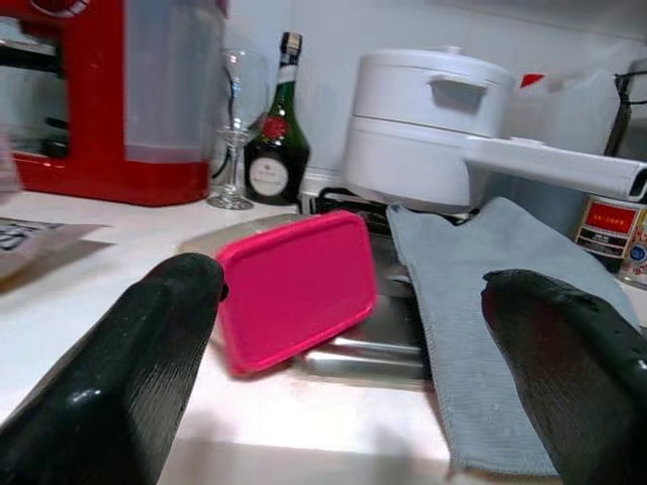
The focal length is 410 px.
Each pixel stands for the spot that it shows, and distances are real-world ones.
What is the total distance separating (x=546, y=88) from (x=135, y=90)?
0.544m

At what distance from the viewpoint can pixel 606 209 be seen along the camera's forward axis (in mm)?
513

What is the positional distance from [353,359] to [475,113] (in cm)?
33.7

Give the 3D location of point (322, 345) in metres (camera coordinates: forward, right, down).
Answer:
(0.223, 0.000, 0.059)

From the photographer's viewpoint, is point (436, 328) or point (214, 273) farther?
point (436, 328)

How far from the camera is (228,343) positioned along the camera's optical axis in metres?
0.191

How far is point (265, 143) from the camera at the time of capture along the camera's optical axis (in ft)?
1.893

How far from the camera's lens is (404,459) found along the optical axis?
0.175 meters

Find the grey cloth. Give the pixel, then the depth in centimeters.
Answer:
[455, 303], 23.3 centimeters

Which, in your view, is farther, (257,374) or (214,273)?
(257,374)

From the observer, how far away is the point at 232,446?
16.9 cm

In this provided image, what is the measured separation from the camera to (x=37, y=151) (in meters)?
0.499

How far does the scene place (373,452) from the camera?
0.174 meters

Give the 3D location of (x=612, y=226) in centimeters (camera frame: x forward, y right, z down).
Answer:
(51.0, 36.4, -1.4)

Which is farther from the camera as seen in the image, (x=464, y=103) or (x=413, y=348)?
(x=464, y=103)

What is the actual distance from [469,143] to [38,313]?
41.6 centimetres

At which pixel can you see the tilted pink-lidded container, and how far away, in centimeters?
(293, 287), 20.6 centimeters

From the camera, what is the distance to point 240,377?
203mm

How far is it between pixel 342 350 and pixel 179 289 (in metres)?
0.160
